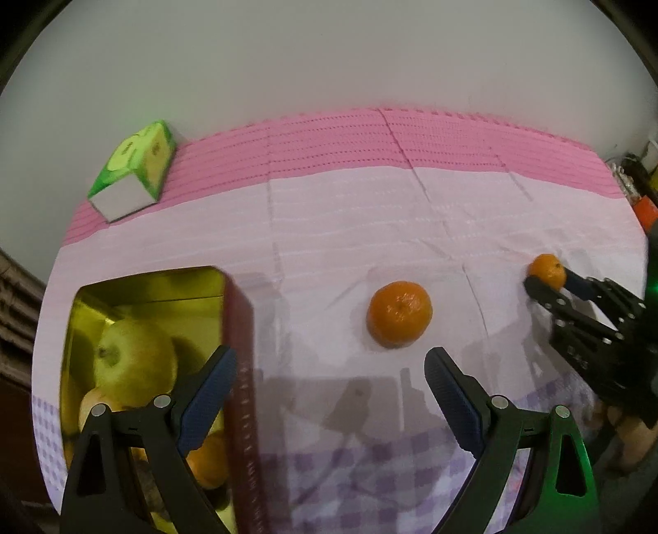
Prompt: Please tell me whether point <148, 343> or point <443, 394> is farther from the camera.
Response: point <148, 343>

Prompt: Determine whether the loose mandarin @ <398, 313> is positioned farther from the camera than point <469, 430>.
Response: yes

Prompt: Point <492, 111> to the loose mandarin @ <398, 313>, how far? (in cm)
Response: 41.5 cm

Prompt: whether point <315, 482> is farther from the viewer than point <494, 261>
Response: no

